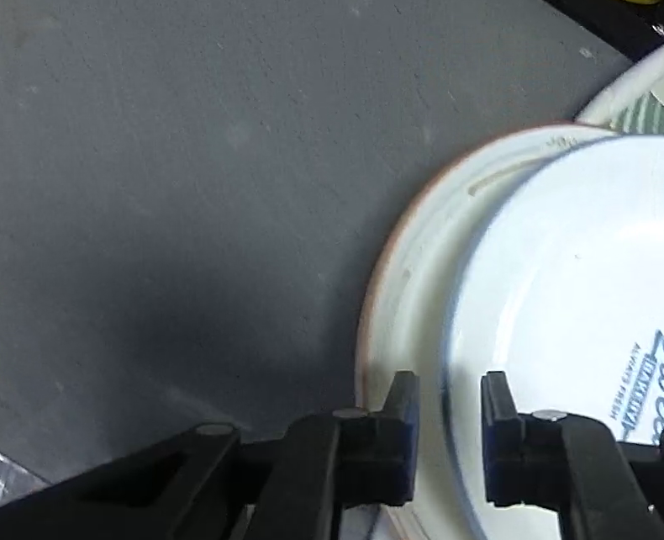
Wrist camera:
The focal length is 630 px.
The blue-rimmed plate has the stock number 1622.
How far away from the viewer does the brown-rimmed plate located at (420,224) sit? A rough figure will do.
188 mm.
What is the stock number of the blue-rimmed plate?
1622
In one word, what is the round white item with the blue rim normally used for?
Serving
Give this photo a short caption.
Stacked plates beneath a gripper
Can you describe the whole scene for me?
A dark two-fingered gripper reaches in from the bottom of the view over some plates on a plain grey surface. A white plate with a blue rim and blue printing rests on a cream plate with a brown rim. Part of another dish with green stripes shows at the right edge, and much of the grey surface is empty.
